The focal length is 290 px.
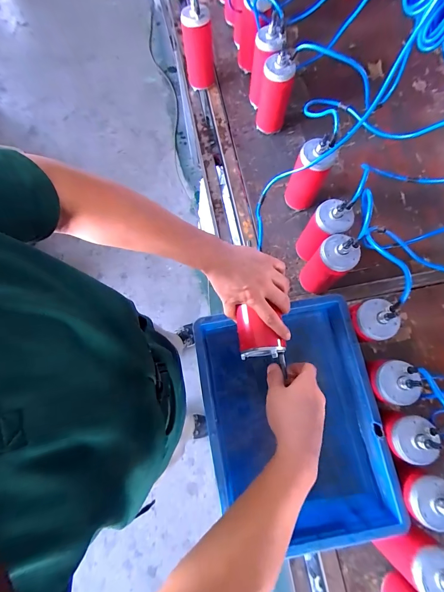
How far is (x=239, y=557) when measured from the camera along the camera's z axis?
286 millimetres

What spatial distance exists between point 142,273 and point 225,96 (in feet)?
3.035

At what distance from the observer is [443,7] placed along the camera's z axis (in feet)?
1.460

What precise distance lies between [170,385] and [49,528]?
282mm

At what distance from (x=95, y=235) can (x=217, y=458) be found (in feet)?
1.348

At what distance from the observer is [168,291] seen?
1.517 metres

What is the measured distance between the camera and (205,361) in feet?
1.750

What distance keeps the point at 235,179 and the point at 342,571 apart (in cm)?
90.6

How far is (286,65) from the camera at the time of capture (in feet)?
2.134

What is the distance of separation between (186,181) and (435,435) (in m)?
1.589

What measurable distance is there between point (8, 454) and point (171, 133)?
191.3 centimetres

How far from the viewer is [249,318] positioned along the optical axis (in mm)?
490

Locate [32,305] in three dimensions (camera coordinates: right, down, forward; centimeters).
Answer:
(-17.0, 0.9, 25.5)

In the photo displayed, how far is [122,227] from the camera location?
0.411 metres

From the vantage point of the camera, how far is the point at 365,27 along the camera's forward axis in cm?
88.9

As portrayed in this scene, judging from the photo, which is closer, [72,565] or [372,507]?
[72,565]

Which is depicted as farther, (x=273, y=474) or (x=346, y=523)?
(x=346, y=523)

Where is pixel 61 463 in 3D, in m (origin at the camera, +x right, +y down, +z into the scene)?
(-0.129, 0.135, 0.230)

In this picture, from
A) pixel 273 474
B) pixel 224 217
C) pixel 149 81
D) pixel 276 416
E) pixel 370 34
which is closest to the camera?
pixel 273 474

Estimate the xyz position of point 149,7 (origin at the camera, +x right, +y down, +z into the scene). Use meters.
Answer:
(-0.480, -1.910, 1.888)

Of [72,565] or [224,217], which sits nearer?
[72,565]

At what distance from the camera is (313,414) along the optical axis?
372 mm

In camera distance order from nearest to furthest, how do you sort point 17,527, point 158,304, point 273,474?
point 17,527
point 273,474
point 158,304
